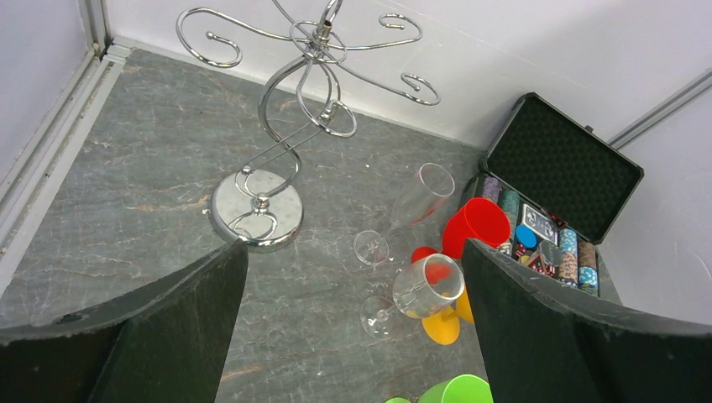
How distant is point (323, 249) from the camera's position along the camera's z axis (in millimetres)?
592

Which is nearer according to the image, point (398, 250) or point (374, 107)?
point (398, 250)

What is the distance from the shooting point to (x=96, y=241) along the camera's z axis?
466 mm

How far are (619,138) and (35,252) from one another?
3.948 feet

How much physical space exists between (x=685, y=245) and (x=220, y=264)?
1.00 meters

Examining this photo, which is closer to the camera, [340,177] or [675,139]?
[340,177]

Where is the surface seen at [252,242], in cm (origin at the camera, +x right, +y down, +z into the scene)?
(-16.1, 5.8, 53.2)

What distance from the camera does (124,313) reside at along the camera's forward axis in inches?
2.99

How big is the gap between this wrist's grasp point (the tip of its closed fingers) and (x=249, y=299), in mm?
404

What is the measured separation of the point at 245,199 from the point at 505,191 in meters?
0.54

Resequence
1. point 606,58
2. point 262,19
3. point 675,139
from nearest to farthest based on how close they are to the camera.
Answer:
point 262,19
point 606,58
point 675,139

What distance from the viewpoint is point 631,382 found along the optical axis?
0.192ft

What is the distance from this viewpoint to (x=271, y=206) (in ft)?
1.88

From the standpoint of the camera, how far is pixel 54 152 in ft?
1.68

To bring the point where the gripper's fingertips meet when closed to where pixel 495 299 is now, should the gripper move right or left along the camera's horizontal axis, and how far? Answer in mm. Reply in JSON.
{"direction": "right", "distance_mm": 44}

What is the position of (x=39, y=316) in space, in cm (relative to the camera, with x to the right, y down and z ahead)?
(-36.2, 12.8, 40.3)

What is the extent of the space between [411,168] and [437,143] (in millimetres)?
131

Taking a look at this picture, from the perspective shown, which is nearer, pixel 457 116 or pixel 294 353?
pixel 294 353

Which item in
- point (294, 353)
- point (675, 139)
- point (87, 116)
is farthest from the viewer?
point (675, 139)

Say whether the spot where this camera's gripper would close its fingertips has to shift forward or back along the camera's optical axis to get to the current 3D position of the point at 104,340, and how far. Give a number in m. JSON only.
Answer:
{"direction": "back", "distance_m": 0.085}

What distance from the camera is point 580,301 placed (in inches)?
3.30

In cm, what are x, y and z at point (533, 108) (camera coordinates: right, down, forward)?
(38.1, -20.9, 80.0)

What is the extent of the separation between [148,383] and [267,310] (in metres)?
0.45

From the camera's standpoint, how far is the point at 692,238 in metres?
0.77

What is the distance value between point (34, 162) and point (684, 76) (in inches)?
48.31

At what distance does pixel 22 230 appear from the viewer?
443mm

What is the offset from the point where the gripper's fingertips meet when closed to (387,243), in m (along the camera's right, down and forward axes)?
(0.048, 0.055, 0.501)
